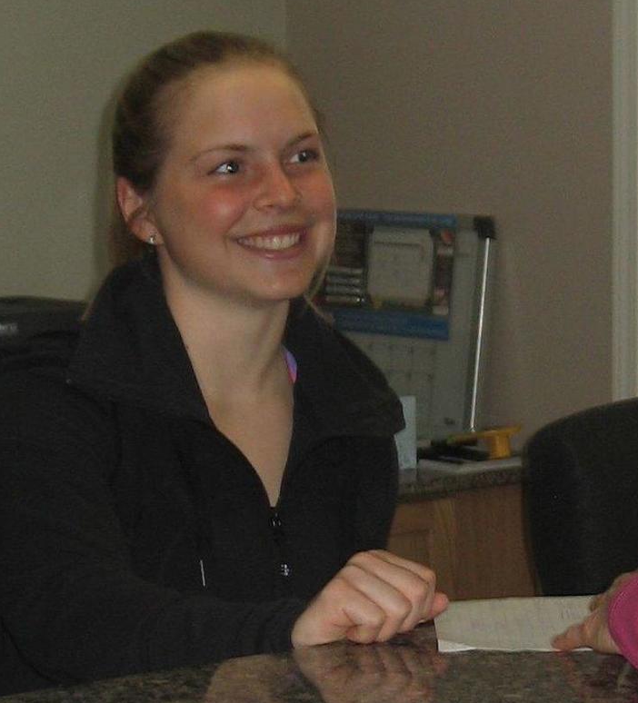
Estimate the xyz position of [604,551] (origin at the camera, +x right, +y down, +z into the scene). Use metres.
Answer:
(0.38, 0.27, 2.74)

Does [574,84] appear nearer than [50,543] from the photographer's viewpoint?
No

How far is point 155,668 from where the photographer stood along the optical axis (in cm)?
173

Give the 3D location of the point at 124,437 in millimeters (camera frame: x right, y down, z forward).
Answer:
(-197, 87, 2094)

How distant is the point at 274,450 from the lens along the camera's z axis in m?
2.22

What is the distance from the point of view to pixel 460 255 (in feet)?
14.6

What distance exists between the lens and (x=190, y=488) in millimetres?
2114

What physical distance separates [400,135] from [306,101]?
2.31 m

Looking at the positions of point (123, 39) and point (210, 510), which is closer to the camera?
point (210, 510)

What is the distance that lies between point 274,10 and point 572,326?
114 cm

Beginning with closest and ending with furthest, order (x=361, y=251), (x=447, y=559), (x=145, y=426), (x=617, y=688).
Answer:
(x=617, y=688)
(x=145, y=426)
(x=447, y=559)
(x=361, y=251)

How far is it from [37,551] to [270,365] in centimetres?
43

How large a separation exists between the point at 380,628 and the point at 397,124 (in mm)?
3268

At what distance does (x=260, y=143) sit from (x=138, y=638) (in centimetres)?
70

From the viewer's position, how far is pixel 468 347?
14.5 ft

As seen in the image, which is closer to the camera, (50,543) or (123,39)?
(50,543)

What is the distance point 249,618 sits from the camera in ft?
5.46

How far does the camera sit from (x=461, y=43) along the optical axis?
4.47 metres

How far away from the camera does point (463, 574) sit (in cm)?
400

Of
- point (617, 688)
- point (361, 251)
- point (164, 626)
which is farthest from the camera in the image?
point (361, 251)

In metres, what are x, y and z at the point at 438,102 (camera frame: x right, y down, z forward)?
(0.26, -0.55, 4.53)

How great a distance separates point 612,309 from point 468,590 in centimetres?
66

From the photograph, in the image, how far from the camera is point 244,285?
218 cm
